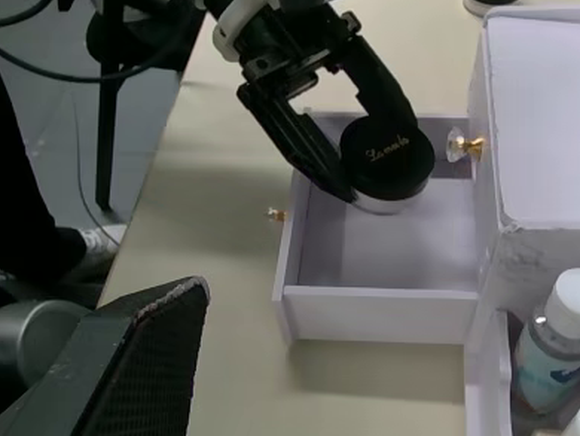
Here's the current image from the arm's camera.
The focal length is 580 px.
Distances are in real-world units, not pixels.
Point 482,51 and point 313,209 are 142 millimetres apart.
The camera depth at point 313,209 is 382 millimetres.
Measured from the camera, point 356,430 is 302 millimetres away.
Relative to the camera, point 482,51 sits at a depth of 313 millimetres.
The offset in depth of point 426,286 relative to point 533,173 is 91 millimetres.
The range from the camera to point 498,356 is 251 millimetres.
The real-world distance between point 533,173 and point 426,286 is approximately 112 millimetres.
